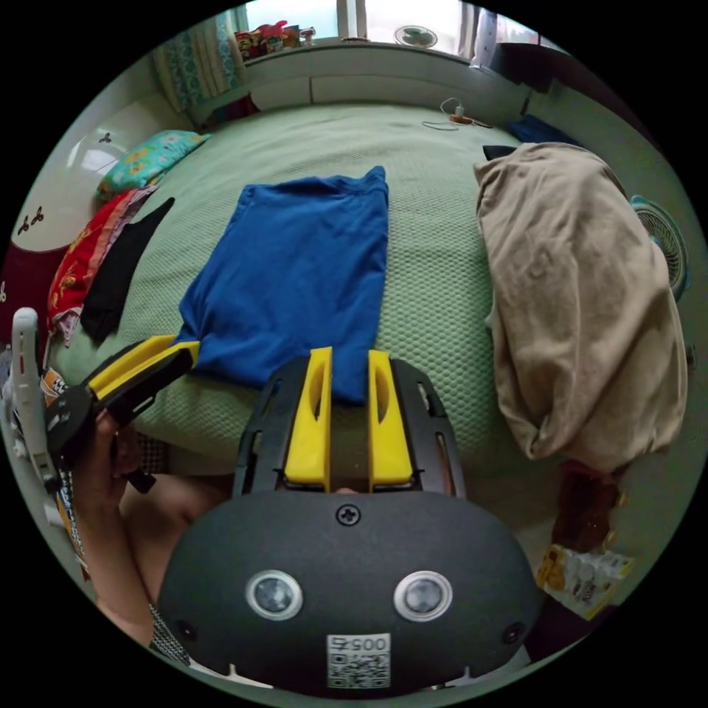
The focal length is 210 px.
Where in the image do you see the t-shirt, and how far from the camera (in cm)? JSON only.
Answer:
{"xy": [296, 272], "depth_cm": 21.4}

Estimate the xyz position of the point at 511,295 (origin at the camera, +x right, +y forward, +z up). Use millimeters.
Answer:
(119, 128, 49)

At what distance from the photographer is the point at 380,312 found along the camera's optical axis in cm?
20.4

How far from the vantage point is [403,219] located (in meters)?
0.24

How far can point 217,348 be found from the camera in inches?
7.50

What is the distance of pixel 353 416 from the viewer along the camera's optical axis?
0.18 m

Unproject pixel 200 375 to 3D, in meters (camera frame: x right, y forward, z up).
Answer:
(-0.181, 0.199, -0.019)

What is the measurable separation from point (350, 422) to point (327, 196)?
302 millimetres

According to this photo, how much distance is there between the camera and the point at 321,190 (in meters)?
0.24

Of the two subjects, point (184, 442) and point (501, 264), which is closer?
point (501, 264)

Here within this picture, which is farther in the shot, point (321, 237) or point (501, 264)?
point (321, 237)

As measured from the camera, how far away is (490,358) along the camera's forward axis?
0.18 metres

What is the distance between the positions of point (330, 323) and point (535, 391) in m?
0.18

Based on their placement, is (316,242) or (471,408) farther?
(316,242)

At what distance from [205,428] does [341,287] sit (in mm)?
222

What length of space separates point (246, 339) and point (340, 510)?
195mm

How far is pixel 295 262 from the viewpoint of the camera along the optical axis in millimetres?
217

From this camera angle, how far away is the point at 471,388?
176 mm
